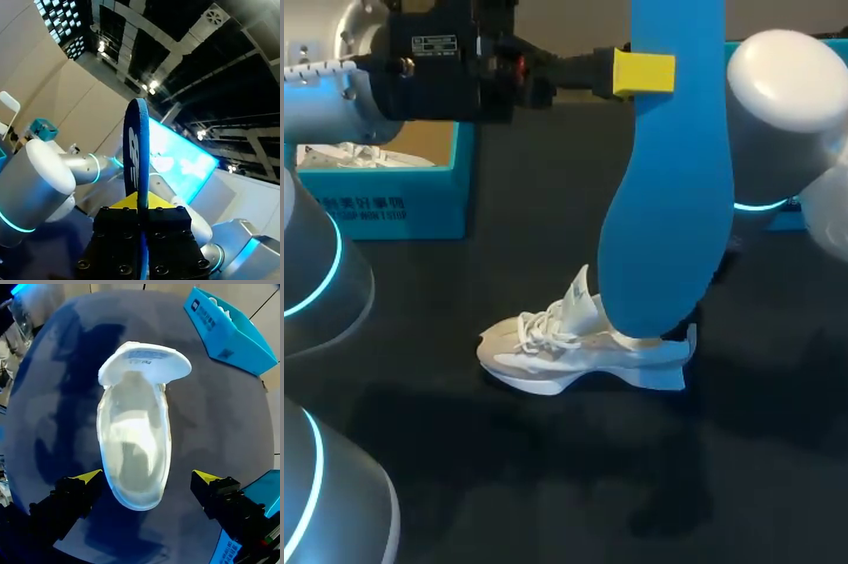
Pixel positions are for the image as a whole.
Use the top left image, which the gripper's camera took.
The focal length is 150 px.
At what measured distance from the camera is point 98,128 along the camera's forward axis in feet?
6.925

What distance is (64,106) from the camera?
2.098 metres

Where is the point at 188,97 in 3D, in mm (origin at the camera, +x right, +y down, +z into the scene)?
(2296, -2029, 6591)

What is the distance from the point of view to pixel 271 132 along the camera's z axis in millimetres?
4534

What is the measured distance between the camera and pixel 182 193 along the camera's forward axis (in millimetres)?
1399

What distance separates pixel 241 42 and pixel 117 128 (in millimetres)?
4631

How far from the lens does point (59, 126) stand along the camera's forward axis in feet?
6.743

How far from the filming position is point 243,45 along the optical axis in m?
3.133

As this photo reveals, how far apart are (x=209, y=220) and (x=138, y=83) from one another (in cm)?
759.2

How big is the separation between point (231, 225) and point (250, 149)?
7.989 metres

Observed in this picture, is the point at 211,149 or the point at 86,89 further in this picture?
the point at 211,149

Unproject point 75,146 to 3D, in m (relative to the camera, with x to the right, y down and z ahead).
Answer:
(-0.863, 0.088, 1.856)

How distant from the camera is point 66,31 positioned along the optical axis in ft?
17.459

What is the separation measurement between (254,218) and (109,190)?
7.223ft

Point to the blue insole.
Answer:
(137, 140)

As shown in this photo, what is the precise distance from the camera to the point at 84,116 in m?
2.111

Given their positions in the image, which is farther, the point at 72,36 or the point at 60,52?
the point at 72,36

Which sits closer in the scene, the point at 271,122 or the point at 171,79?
the point at 271,122
